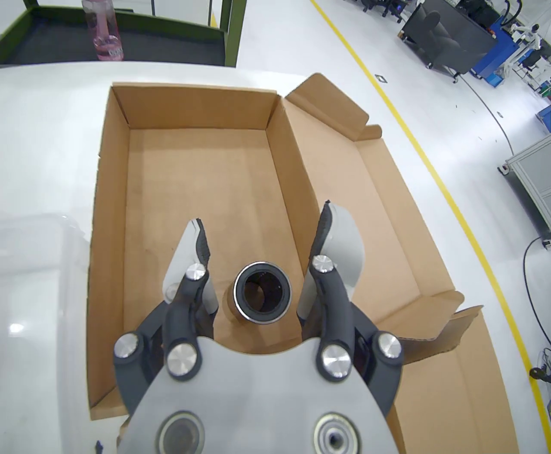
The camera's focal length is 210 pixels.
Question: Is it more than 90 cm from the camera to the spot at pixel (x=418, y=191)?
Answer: yes

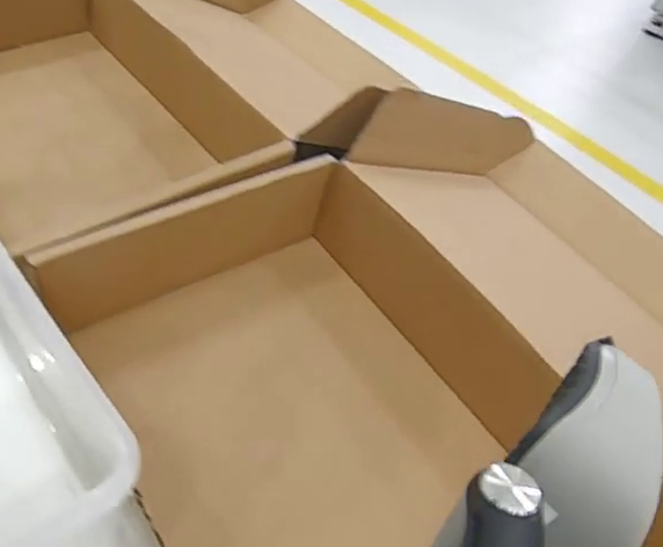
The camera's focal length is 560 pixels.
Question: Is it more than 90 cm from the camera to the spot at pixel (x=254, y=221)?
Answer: no

